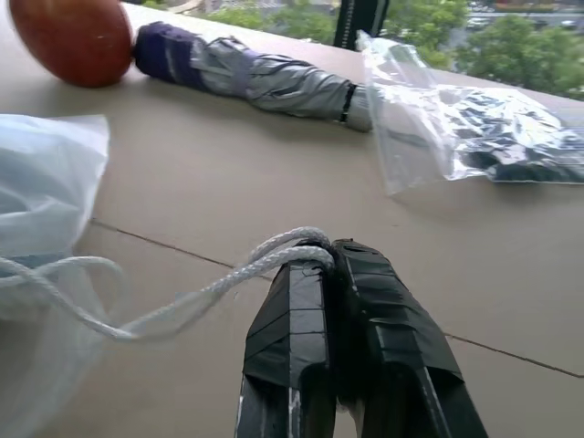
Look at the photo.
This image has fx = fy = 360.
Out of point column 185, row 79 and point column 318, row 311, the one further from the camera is point column 185, row 79.
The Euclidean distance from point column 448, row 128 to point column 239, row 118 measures 18 centimetres.
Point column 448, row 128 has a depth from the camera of 29 centimetres.
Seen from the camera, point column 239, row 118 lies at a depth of 32 centimetres.
